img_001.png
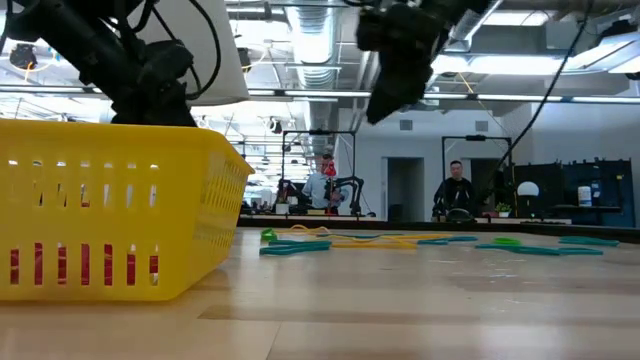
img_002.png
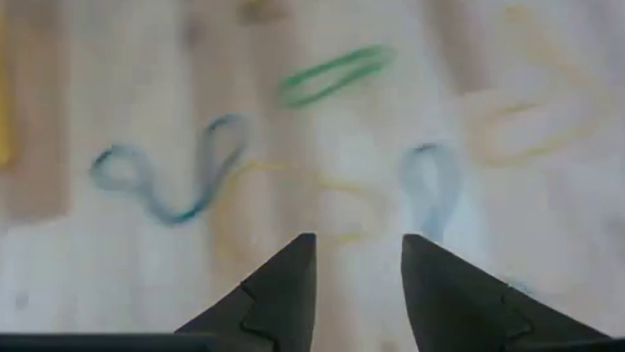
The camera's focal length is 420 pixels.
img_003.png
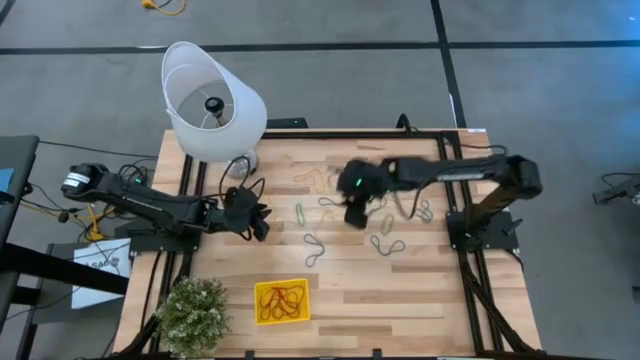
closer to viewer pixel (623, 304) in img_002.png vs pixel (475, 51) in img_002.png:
Pixel (623, 304) in img_002.png
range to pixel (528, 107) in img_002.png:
27.5 cm
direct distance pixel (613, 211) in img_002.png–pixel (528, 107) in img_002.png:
8.3 cm
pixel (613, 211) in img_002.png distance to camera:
25.5 cm
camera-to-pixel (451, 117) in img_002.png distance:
27.8 cm
